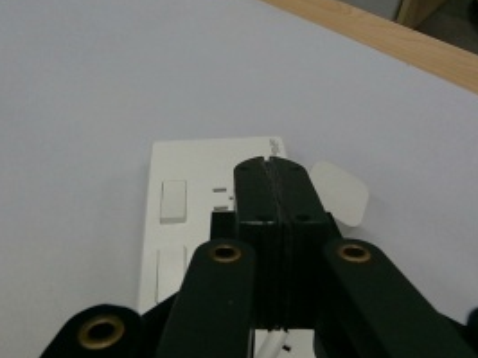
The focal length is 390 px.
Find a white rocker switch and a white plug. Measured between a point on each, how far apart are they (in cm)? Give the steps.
White rocker switch: pixel (173, 198), depth ≈ 22.2 cm
White plug: pixel (340, 191), depth ≈ 21.2 cm
Offset in the image plane ≈ 9.2 cm
Depth offset = 22.2 - 21.2 = 1.0 cm
Distance = √(offset in the image plane² + depth offset²) = √(9.2² + 1.0²) = 9.3 cm
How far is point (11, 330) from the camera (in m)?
0.197
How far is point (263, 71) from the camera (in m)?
0.343
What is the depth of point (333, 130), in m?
0.295
